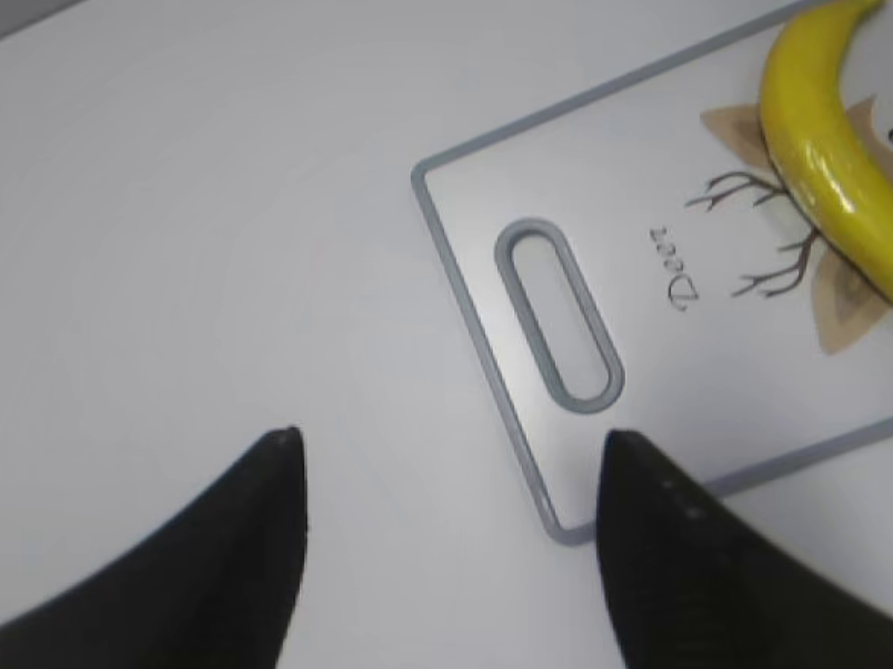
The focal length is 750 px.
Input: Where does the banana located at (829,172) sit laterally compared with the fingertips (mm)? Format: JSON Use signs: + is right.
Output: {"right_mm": 183}
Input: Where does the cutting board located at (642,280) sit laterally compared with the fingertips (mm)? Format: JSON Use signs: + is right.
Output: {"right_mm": 106}
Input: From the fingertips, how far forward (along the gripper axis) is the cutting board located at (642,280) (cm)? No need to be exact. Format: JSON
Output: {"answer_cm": 27}
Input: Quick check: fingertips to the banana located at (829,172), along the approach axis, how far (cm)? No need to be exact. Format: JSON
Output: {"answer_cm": 25}
